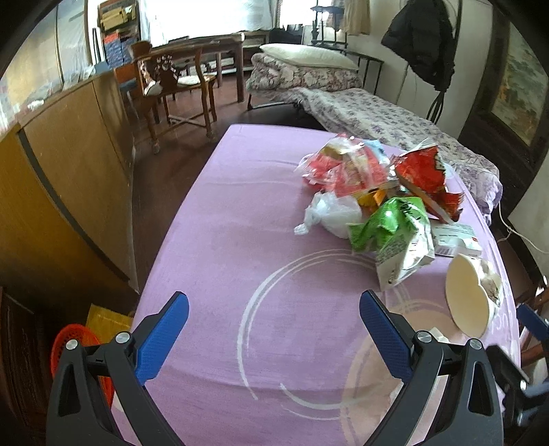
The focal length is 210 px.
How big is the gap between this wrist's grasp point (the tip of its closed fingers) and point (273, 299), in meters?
0.039

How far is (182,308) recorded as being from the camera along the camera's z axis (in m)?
0.101

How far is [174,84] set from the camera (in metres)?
0.863

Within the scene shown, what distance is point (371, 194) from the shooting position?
0.208m

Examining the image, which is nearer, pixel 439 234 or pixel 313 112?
pixel 439 234

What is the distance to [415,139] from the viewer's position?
82.4 centimetres

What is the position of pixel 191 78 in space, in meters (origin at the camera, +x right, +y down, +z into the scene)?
(-0.512, -0.947, 0.954)

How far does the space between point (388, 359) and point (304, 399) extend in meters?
0.084

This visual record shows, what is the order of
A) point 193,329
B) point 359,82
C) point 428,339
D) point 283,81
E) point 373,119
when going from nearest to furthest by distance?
point 428,339, point 193,329, point 373,119, point 283,81, point 359,82

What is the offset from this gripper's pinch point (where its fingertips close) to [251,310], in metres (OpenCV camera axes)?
(-0.019, 0.026, 0.029)

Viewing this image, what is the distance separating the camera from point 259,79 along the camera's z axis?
116.5cm

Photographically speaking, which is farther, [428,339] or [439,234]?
[439,234]

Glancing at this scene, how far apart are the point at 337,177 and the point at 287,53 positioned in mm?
1372

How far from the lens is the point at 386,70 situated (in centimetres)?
120.8

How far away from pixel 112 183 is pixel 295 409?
909 mm

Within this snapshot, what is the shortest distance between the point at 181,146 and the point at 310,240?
4.453 ft

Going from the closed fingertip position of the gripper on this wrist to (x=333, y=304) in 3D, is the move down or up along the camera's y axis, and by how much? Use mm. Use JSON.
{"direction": "down", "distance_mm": 24}

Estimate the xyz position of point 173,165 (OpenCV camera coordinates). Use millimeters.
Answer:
(-606, -403, 1100)

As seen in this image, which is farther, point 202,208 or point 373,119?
point 373,119

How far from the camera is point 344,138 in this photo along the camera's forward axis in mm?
179

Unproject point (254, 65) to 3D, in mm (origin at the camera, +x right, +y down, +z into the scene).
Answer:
(-156, -1261, 1207)

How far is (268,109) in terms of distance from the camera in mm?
1609

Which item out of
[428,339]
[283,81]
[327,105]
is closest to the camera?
[428,339]

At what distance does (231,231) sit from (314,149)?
7.65 inches

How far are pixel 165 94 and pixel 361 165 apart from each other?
1259 mm

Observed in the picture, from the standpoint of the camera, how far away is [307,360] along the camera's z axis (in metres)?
0.136

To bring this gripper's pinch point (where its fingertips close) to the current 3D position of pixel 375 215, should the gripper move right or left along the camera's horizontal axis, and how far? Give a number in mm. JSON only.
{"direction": "right", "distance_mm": 76}
